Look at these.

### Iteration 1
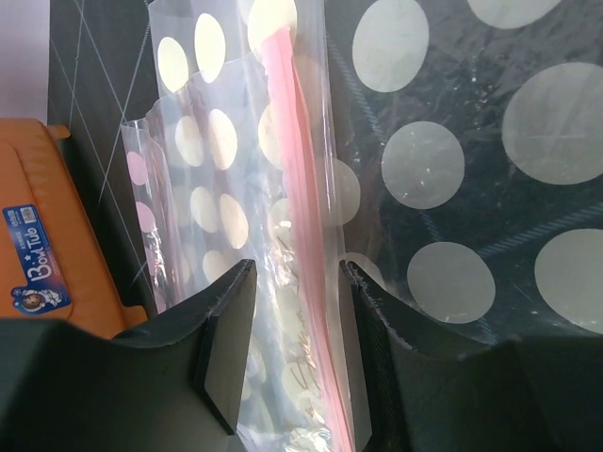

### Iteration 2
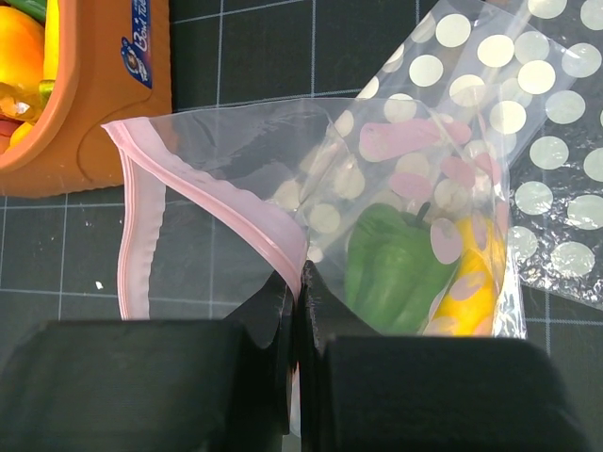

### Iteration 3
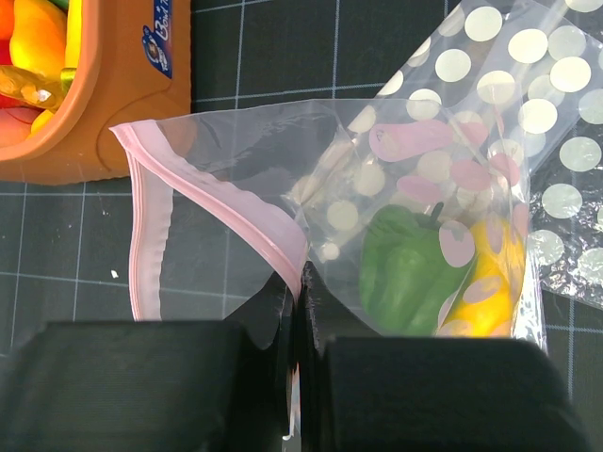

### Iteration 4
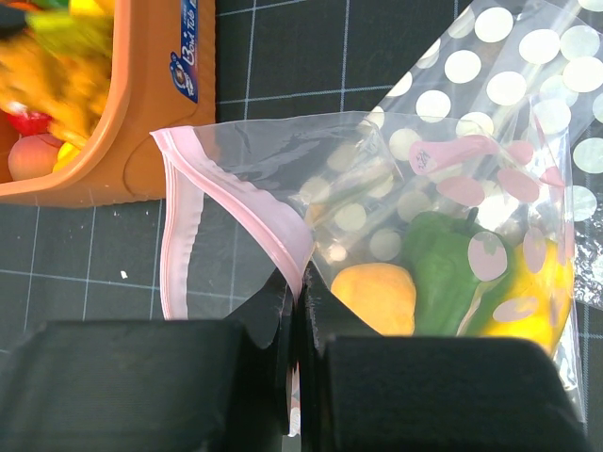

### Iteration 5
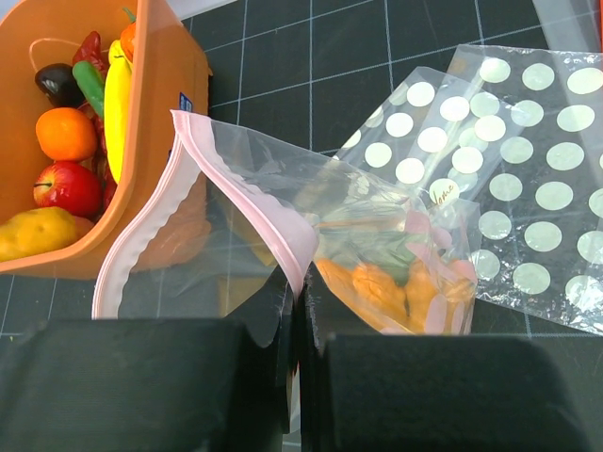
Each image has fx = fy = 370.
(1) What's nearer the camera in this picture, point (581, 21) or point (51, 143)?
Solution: Point (581, 21) is nearer the lens.
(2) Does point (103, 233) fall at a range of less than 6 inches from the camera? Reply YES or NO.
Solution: NO
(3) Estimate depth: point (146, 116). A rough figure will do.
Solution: Close to 14 inches.
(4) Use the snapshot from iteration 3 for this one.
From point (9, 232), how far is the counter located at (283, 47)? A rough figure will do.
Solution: Approximately 17 inches.
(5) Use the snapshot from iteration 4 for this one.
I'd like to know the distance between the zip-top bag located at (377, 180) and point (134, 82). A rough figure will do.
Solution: My estimate is 8 inches.
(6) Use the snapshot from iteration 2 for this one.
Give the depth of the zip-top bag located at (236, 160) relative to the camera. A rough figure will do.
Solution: About 15 inches from the camera.
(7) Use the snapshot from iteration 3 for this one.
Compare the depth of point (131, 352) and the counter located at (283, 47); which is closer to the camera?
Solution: That would be point (131, 352).
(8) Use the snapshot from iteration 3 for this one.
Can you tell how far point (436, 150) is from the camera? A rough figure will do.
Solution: Its depth is about 13 inches.
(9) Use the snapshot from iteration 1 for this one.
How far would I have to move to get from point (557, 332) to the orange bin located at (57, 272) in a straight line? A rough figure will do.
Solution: Close to 16 inches.
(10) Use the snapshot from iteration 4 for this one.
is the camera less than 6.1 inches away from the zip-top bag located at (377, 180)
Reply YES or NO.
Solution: NO
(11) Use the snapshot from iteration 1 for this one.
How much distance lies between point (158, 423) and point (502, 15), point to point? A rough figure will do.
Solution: I get 5 inches.
